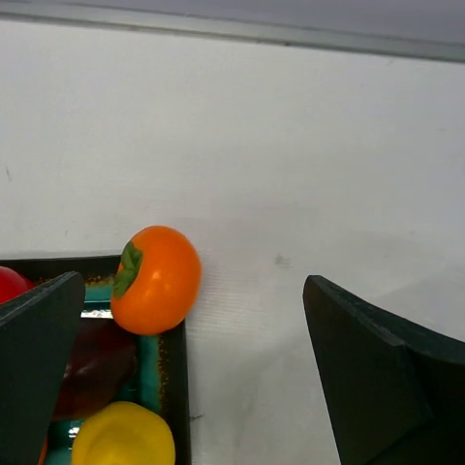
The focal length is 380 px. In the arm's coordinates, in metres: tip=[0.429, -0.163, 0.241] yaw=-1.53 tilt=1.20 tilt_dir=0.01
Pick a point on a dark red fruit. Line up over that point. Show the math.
Dark red fruit: at (101, 358)
Spot straight below the gripper: (184, 326)
Error right in the image ≈ -0.064 m
Error up in the image ≈ -0.029 m
Image right, in the arm's axes = (cos(yaw), sin(yaw)) = (cos(-1.53), sin(-1.53)) = (0.041, -0.999)
Image up, in the arm's axes = (-sin(yaw), cos(yaw)) = (0.999, 0.041)
Move = error right * image right + error up * image up = -0.064 * (0.041, -0.999) + (-0.029) * (0.999, 0.041) = (-0.032, 0.063) m
Goal = tip + move = (0.429, -0.163) + (-0.032, 0.063) = (0.397, -0.100) m
Length of the move = sqrt((-0.032)^2 + 0.063^2) = 0.071 m
Already lined up (within 0.02 m)? 0.071 >= 0.02, so no
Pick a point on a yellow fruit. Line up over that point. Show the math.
Yellow fruit: at (124, 435)
Spot straight below the gripper: (184, 326)
Error right in the image ≈ -0.042 m
Error up in the image ≈ -0.082 m
Image right, in the arm's axes = (cos(yaw), sin(yaw)) = (cos(-1.53), sin(-1.53)) = (0.041, -0.999)
Image up, in the arm's axes = (-sin(yaw), cos(yaw)) = (0.999, 0.041)
Move = error right * image right + error up * image up = -0.042 * (0.041, -0.999) + (-0.082) * (0.999, 0.041) = (-0.084, 0.039) m
Goal = tip + move = (0.429, -0.163) + (-0.084, 0.039) = (0.345, -0.124) m
Length of the move = sqrt((-0.084)^2 + 0.039^2) = 0.093 m
Already lined up (within 0.02 m)? 0.093 >= 0.02, so no
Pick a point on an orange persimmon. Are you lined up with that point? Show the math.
Orange persimmon: at (156, 279)
Spot straight below the gripper: (184, 326)
Error right in the image ≈ -0.023 m
Error up in the image ≈ 0.028 m
Image right, in the arm's axes = (cos(yaw), sin(yaw)) = (cos(-1.53), sin(-1.53)) = (0.041, -0.999)
Image up, in the arm's axes = (-sin(yaw), cos(yaw)) = (0.999, 0.041)
Move = error right * image right + error up * image up = -0.023 * (0.041, -0.999) + 0.028 * (0.999, 0.041) = (0.027, 0.024) m
Goal = tip + move = (0.429, -0.163) + (0.027, 0.024) = (0.456, -0.139) m
Length of the move = sqrt(0.027^2 + 0.024^2) = 0.036 m
Lined up (within 0.02 m)? 0.036 >= 0.02, so no
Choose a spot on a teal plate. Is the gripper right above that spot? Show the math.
Teal plate: at (177, 387)
Spot straight below the gripper: (184, 326)
Error right in the image ≈ -0.005 m
Error up in the image ≈ -0.053 m
Image right, in the arm's axes = (cos(yaw), sin(yaw)) = (cos(-1.53), sin(-1.53)) = (0.041, -0.999)
Image up, in the arm's axes = (-sin(yaw), cos(yaw)) = (0.999, 0.041)
Move = error right * image right + error up * image up = -0.005 * (0.041, -0.999) + (-0.053) * (0.999, 0.041) = (-0.053, 0.003) m
Goal = tip + move = (0.429, -0.163) + (-0.053, 0.003) = (0.376, -0.160) m
Length of the move = sqrt((-0.053)^2 + 0.003^2) = 0.053 m
Lined up (within 0.02 m)? 0.053 >= 0.02, so no
